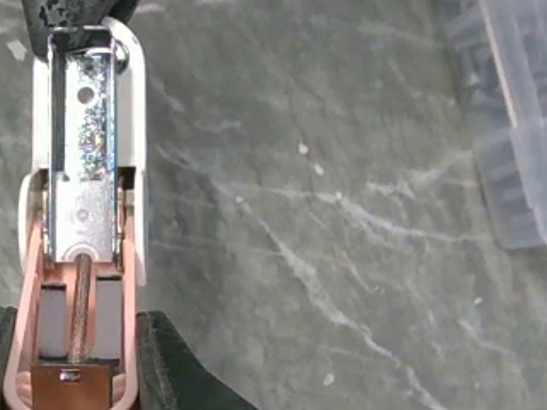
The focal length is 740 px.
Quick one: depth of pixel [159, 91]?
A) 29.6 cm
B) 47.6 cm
A
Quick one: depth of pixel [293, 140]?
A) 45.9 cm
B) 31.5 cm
B
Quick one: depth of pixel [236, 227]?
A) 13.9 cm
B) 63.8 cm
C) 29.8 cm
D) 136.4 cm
C
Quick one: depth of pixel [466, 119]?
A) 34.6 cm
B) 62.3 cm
A
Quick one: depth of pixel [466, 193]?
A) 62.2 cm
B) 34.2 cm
B
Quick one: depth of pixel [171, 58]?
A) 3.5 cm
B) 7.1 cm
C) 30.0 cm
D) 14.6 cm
C
